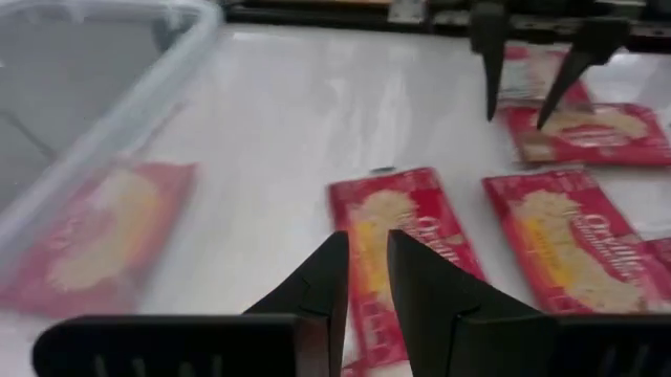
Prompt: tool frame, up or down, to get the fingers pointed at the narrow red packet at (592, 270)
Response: Down.

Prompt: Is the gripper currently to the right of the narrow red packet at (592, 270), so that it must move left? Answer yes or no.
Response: no

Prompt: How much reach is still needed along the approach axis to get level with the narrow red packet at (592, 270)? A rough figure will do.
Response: About 5 in.

